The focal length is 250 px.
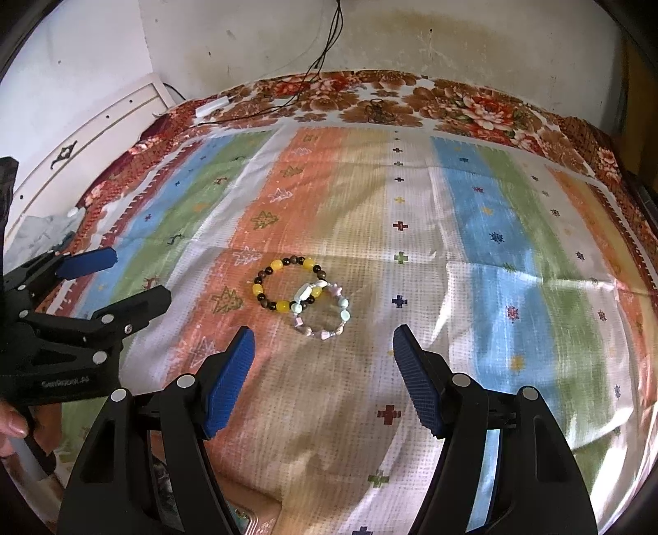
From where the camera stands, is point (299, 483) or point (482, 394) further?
point (299, 483)

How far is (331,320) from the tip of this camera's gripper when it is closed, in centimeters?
12.6

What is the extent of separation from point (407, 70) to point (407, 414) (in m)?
0.995

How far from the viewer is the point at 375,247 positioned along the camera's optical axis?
304 millimetres

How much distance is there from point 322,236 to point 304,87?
739 mm

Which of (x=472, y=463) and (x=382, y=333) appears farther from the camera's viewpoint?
(x=382, y=333)

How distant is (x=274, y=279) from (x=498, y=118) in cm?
80.9

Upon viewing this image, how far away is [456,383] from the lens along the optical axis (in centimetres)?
7.1

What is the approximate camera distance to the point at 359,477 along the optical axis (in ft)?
0.490

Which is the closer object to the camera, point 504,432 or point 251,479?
point 504,432

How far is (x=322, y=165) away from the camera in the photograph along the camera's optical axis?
44.1 cm

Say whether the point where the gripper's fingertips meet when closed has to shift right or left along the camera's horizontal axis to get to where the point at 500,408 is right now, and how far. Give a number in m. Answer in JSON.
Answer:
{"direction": "right", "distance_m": 0.058}

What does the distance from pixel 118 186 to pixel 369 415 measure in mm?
837

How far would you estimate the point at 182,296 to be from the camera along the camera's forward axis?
0.937ft

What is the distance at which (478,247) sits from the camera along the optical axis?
0.288 metres

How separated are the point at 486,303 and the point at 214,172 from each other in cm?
54.4

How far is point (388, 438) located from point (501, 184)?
0.468 m

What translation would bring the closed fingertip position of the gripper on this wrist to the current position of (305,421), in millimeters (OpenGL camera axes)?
(-21, -96, -64)

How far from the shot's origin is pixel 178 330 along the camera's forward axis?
0.255m

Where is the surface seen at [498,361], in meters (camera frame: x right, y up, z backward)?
(0.175, -0.094, -0.204)

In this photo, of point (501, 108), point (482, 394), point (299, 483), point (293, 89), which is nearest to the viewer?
point (482, 394)

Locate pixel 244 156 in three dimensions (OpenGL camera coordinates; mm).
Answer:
(-185, 253, -503)

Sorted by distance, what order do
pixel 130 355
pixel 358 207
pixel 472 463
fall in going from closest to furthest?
pixel 472 463
pixel 130 355
pixel 358 207

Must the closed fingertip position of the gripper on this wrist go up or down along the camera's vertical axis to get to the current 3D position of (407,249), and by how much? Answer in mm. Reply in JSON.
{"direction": "up", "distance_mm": 61}

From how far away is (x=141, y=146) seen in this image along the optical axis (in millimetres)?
682

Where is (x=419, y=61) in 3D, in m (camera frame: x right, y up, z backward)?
(0.324, 0.739, -0.626)

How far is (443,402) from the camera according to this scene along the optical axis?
0.068 meters
